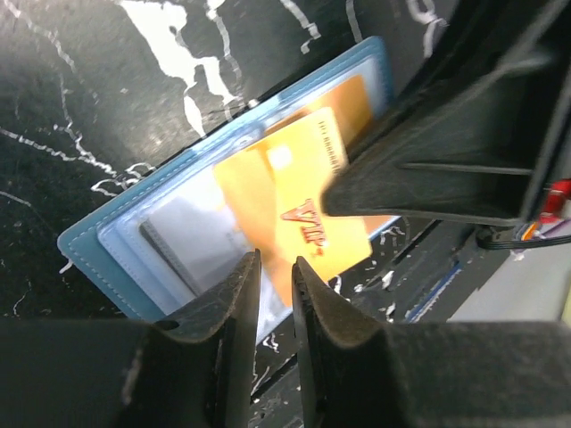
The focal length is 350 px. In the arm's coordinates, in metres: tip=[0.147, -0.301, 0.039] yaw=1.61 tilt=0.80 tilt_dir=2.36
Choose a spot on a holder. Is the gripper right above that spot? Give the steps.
Holder: pixel (117, 242)
Where the gripper would land: (262, 252)
Gap right in the image ≈ -0.056 m
Gap up in the image ≈ 0.017 m
Image right, in the arm's axes = (cos(yaw), sin(yaw)) = (cos(1.61), sin(1.61)) = (-0.039, 0.999)
Image up, in the arm's axes = (-sin(yaw), cos(yaw)) = (-0.999, -0.039)
Move = gap right · image right + gap up · image up = -0.056 · (-0.039, 0.999) + 0.017 · (-0.999, -0.039) = (-0.015, -0.057) m
Target = tip + move = (0.147, -0.301) + (-0.015, -0.057) = (0.132, -0.358) m
Distance to move = √((-0.015)² + (-0.057)²) = 0.059 m
Lined up (within 0.02 m)? 0.059 ≥ 0.02, so no
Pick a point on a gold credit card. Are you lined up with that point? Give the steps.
Gold credit card: pixel (285, 205)
Where the gripper would land: (262, 252)
Gap right in the image ≈ 0.011 m
Gap up in the image ≈ 0.021 m
Image right, in the arm's axes = (cos(yaw), sin(yaw)) = (cos(1.61), sin(1.61)) = (-0.039, 0.999)
Image up, in the arm's axes = (-sin(yaw), cos(yaw)) = (-0.999, -0.039)
Move = gap right · image right + gap up · image up = 0.011 · (-0.039, 0.999) + 0.021 · (-0.999, -0.039) = (-0.021, 0.010) m
Target = tip + move = (0.147, -0.301) + (-0.021, 0.010) = (0.126, -0.291) m
Distance to move = √((-0.021)² + 0.010²) = 0.023 m
Lined up (within 0.02 m)? 0.023 ≥ 0.02, so no
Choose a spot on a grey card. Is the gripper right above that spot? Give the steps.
Grey card: pixel (179, 251)
Where the gripper would land: (262, 252)
Gap right in the image ≈ -0.036 m
Gap up in the image ≈ 0.009 m
Image right, in the arm's axes = (cos(yaw), sin(yaw)) = (cos(1.61), sin(1.61)) = (-0.039, 0.999)
Image up, in the arm's axes = (-sin(yaw), cos(yaw)) = (-0.999, -0.039)
Move = gap right · image right + gap up · image up = -0.036 · (-0.039, 0.999) + 0.009 · (-0.999, -0.039) = (-0.008, -0.036) m
Target = tip + move = (0.147, -0.301) + (-0.008, -0.036) = (0.139, -0.337) m
Distance to move = √((-0.008)² + (-0.036)²) = 0.037 m
Lined up (within 0.02 m)? 0.037 ≥ 0.02, so no
